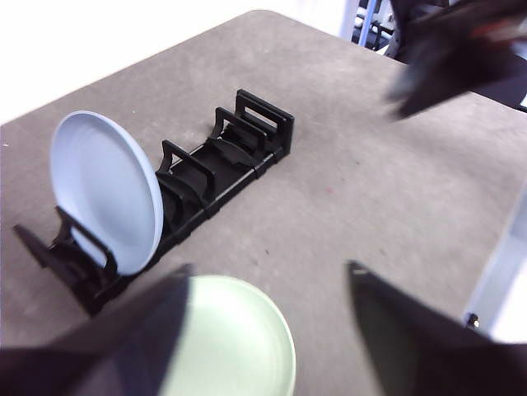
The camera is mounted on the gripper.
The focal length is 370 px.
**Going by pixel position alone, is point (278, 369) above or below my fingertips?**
below

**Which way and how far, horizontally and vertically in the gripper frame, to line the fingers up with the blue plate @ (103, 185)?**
207 mm to the left and 76 mm down

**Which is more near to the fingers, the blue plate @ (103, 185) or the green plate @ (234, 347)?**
green plate

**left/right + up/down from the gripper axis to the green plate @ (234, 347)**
41 mm to the left and 241 mm down

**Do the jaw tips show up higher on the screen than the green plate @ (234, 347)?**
yes

